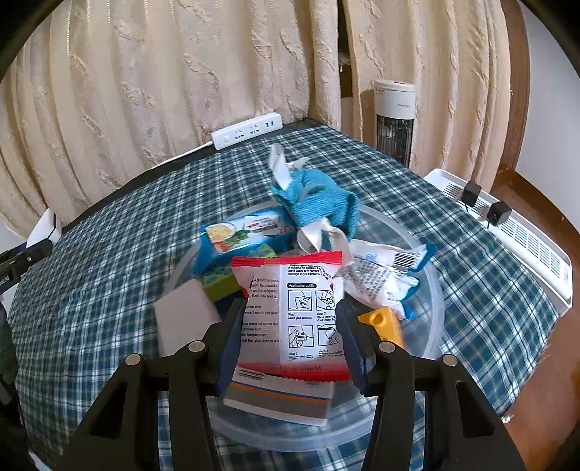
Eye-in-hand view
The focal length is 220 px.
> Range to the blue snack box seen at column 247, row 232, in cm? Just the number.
20
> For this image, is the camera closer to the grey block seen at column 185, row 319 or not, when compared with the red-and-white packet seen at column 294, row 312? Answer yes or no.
no
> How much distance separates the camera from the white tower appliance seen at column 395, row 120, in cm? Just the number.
48
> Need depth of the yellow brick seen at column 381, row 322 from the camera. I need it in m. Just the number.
0.12
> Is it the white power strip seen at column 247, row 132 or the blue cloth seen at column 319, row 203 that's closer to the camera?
blue cloth
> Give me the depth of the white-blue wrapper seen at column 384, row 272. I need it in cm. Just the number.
14
